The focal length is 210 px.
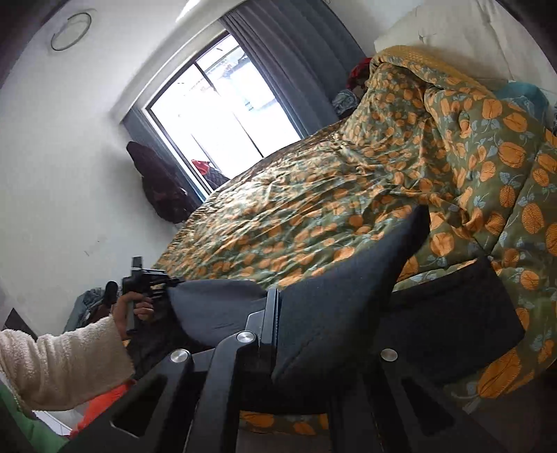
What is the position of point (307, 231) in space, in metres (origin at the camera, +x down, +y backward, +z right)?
(-0.022, -0.546, 0.067)

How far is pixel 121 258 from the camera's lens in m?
2.031

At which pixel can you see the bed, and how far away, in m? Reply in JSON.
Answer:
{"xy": [313, 209], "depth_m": 0.621}

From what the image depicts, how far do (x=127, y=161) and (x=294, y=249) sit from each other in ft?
10.474

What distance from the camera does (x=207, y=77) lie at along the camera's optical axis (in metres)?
2.190

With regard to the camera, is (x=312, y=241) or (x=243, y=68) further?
(x=243, y=68)

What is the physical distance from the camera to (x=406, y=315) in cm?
21.6

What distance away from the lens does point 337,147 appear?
1.028 m

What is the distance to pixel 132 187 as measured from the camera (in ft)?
7.924

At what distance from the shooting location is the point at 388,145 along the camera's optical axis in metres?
0.652

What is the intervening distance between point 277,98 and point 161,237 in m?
2.357

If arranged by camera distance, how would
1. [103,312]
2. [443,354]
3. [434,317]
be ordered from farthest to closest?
[103,312] → [434,317] → [443,354]

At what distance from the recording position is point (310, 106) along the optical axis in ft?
6.521

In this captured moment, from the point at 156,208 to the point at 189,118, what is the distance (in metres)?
1.449

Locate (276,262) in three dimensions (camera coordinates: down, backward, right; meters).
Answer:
(0.056, -0.517, -0.012)

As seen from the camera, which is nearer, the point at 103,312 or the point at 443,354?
the point at 443,354

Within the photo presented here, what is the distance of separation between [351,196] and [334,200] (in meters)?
0.058

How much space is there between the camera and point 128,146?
7.267ft
